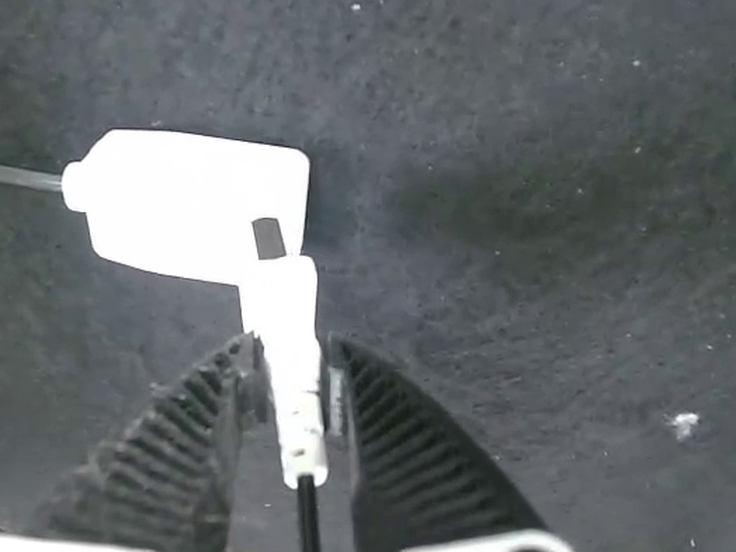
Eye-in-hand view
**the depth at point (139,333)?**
About 183 mm

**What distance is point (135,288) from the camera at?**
About 173 mm

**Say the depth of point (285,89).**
About 138 mm

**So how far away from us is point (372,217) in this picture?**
About 157 mm

